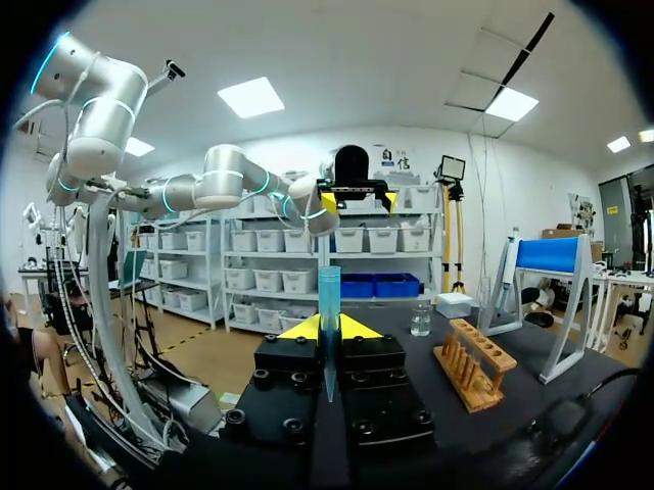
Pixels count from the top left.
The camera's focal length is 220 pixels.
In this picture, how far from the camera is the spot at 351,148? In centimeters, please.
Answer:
38.9
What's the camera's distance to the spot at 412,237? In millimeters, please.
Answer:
1896
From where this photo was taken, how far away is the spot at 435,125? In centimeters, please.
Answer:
239.0
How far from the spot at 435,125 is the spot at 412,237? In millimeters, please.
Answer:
1746
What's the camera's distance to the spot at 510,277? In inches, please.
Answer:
15.3
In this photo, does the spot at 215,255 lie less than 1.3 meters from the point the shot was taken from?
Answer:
No
